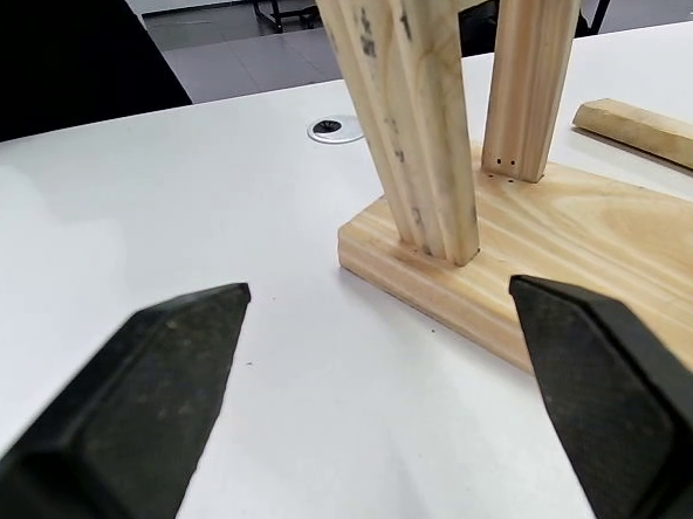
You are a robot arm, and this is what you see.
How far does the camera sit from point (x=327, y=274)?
215mm
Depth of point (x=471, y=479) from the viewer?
129mm
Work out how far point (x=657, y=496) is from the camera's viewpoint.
48mm
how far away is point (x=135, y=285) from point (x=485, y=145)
235mm
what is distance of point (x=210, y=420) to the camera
78mm
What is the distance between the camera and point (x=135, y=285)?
222mm
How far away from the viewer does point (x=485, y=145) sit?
225mm
